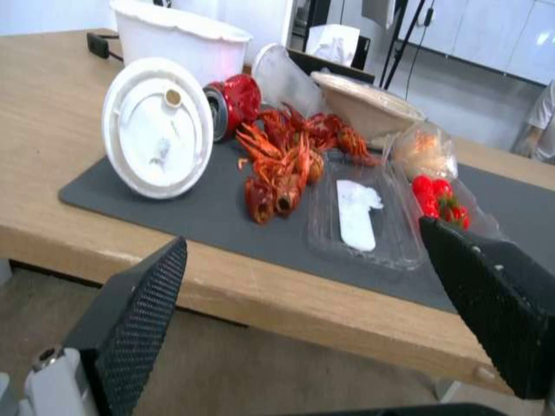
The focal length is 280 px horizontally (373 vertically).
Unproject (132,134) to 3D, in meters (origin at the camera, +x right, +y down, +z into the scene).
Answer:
(-0.111, -0.045, 0.211)

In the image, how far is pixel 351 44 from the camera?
0.658 metres

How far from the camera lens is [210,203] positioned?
257 millimetres

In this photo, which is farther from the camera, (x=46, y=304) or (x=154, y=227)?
(x=46, y=304)

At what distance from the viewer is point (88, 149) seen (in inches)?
11.14

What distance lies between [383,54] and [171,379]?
8.279ft

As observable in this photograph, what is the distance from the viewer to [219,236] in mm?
226

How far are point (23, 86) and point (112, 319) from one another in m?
0.431

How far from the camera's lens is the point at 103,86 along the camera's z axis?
423mm

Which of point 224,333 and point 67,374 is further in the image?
point 224,333

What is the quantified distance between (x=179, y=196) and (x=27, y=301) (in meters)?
1.061

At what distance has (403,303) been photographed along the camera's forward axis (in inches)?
8.70

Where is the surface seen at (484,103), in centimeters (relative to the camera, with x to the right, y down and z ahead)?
(196.4, -79.3, 265.2)

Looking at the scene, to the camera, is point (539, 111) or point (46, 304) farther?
point (539, 111)

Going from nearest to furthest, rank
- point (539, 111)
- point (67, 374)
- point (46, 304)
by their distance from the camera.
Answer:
point (67, 374) < point (46, 304) < point (539, 111)

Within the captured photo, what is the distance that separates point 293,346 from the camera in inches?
42.67

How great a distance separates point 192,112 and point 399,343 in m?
0.203

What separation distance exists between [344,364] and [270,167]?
0.952 metres

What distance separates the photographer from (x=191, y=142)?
0.232m

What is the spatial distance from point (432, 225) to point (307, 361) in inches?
40.54

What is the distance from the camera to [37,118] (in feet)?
1.007

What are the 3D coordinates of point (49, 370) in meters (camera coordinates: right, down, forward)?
(-0.051, 0.026, 0.062)

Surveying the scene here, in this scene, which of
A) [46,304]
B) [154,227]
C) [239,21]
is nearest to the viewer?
[154,227]
